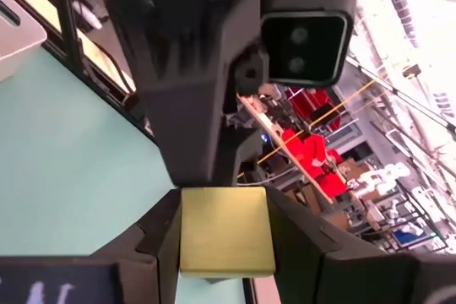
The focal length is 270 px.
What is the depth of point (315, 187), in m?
2.784
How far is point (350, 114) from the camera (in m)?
4.167
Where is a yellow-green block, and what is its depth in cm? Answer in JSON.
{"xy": [226, 239], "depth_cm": 8.3}
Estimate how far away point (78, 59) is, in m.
0.502
